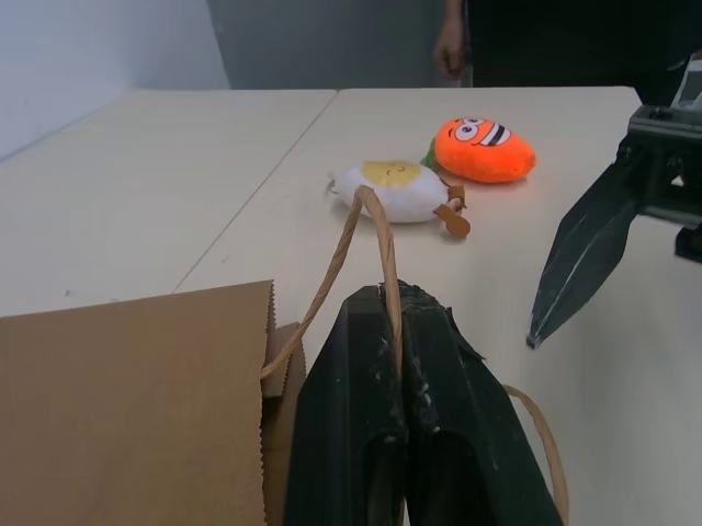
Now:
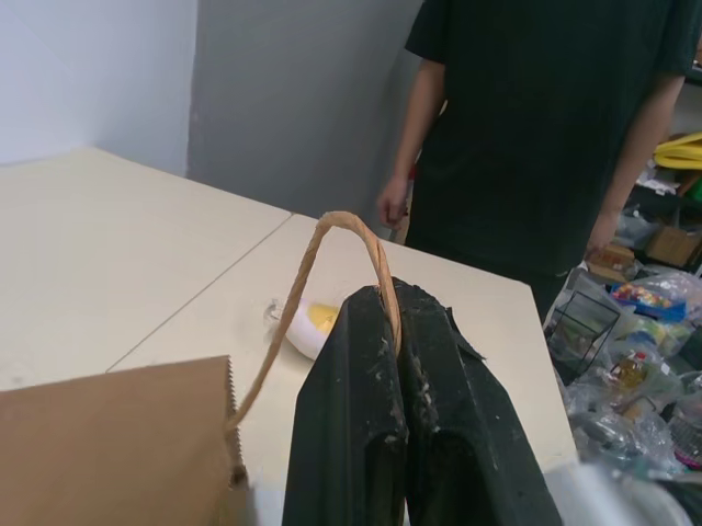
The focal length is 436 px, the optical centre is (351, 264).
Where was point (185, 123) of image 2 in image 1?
[212, 38]
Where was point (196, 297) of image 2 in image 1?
[256, 194]
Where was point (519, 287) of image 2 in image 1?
[617, 93]
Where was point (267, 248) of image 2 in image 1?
[316, 130]
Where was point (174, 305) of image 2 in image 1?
[236, 207]
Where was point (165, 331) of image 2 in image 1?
[232, 232]
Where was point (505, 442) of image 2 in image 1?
on the gripper
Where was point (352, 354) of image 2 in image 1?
on the gripper
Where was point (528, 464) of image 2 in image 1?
on the gripper
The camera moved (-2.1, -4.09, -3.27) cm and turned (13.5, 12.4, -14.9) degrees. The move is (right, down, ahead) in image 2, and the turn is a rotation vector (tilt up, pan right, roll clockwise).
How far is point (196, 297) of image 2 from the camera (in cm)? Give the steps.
Match in image 1: (256, 194)
Lens distortion: small
Without the rotation = (256, 194) rotated by (-13.5, -12.4, 14.9) degrees = (163, 259)
Parallax in y = 259 − 297 = -38 px
Pixels from centre = 259 − 264 = -5 px
Depth = (focal length × move down − pixels from centre × move ahead) / parallax = (436 × (-4.09) − (-5) × (-3.27)) / (-38) = (-1783.24 − 16.35) / (-38) = -1799.59 / (-38) = 47.4 cm
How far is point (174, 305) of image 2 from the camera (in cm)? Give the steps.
Match in image 1: (236, 207)
Lens distortion: small
Without the rotation = (236, 207) rotated by (-13.5, -12.4, 14.9) degrees = (137, 266)
Parallax in y = 266 − 305 = -39 px
Pixels from centre = 266 − 264 = 2 px
Depth = (focal length × move down − pixels from centre × move ahead) / parallax = (436 × (-4.09) − 2 × (-3.27)) / (-39) = (-1783.24 − (-6.54)) / (-39) = -1776.7 / (-39) = 45.6 cm
